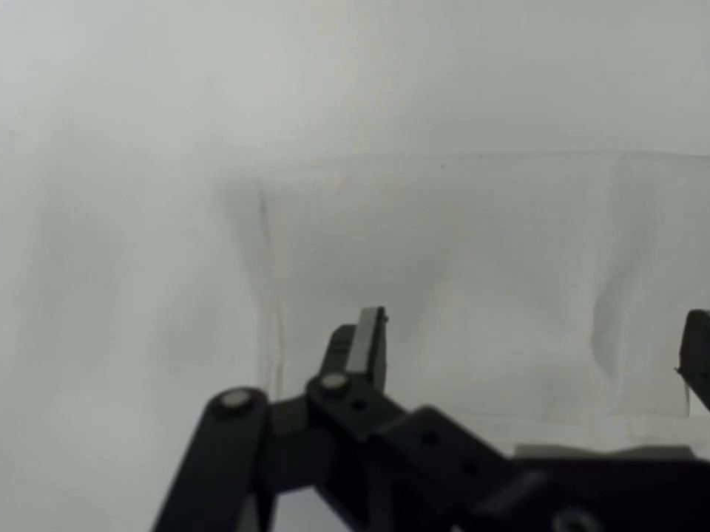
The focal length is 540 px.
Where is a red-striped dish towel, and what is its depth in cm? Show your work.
Location: (538, 261)
Edge pixels: (582, 154), (588, 418)
Size in the image = sqrt((588 - 582)**2 + (418 - 154)**2) = 264 px
Real size ~ 12.5 cm
Distance from the camera = focal length * real size / size in the image = 540 * 12.5 / 264 = 25.6 cm
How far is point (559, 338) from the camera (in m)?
0.257
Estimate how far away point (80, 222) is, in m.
0.264
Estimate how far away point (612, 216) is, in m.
0.251
